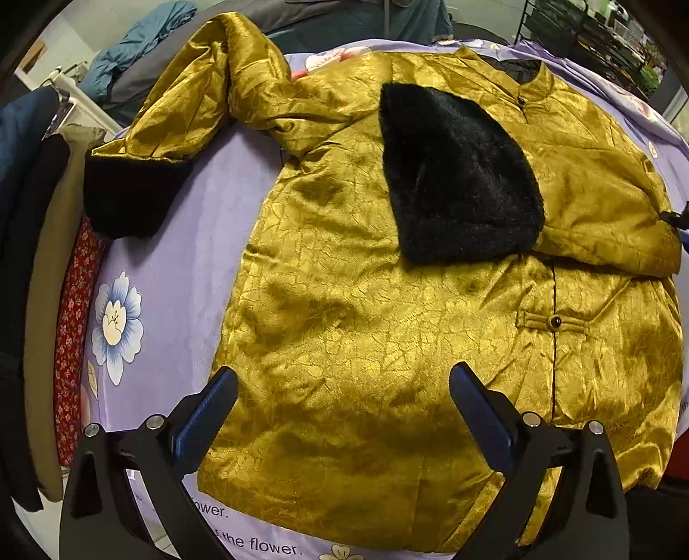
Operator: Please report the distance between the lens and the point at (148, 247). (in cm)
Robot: About 25.1 centimeters.
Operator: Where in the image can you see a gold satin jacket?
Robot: (365, 336)
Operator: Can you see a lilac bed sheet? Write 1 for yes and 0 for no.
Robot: 1
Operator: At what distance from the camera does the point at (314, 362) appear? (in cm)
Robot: About 18.3 centimeters.
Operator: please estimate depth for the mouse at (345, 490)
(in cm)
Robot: Not found.
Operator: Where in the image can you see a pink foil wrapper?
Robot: Pink foil wrapper not visible.
